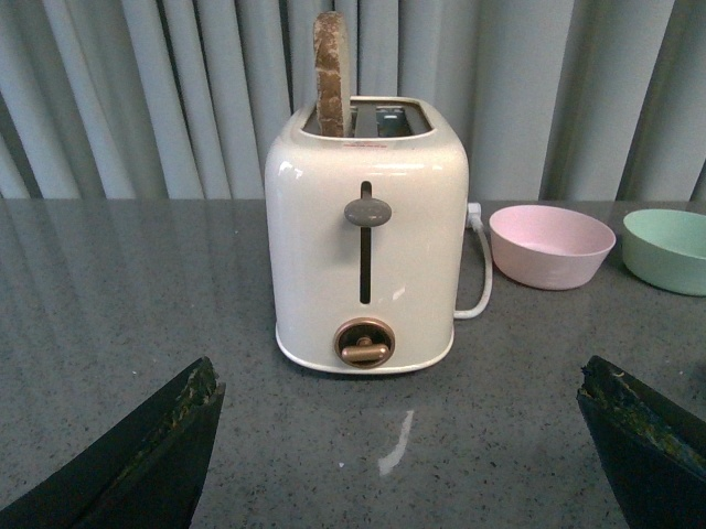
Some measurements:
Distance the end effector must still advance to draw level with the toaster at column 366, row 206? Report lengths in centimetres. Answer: 13 centimetres
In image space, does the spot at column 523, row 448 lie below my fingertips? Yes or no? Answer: yes
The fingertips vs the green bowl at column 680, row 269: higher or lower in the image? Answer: lower
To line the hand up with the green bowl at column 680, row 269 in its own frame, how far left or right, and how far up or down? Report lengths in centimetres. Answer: 29 centimetres right, then 13 centimetres down
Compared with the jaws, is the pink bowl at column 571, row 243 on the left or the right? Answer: right
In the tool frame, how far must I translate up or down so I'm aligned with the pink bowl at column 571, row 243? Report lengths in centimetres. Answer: 14 centimetres down
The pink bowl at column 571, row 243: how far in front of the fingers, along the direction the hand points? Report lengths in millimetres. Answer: 343 millimetres
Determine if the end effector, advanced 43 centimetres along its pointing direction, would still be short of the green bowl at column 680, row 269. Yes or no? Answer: no
